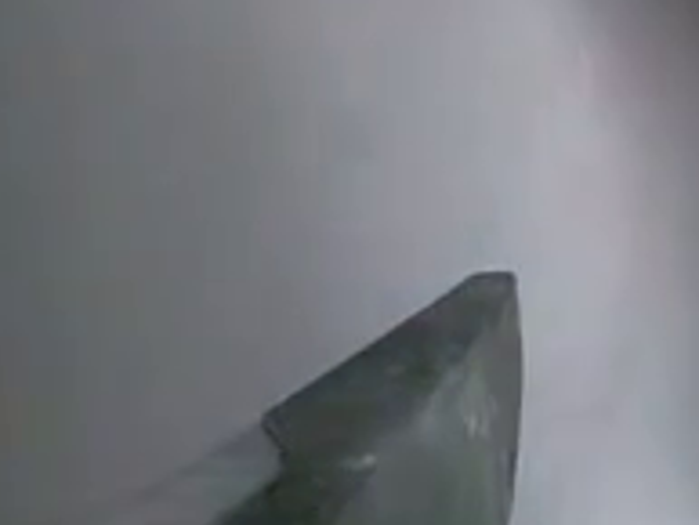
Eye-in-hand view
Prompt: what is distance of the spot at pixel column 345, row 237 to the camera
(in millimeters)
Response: About 269 millimeters

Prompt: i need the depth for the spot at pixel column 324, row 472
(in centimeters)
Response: About 7.0 centimeters

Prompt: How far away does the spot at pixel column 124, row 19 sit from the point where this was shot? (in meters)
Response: About 0.295 meters

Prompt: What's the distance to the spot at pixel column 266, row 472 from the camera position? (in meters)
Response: About 0.071 meters

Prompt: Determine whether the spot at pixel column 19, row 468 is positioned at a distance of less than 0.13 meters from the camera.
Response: No

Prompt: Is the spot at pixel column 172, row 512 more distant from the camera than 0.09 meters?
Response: No

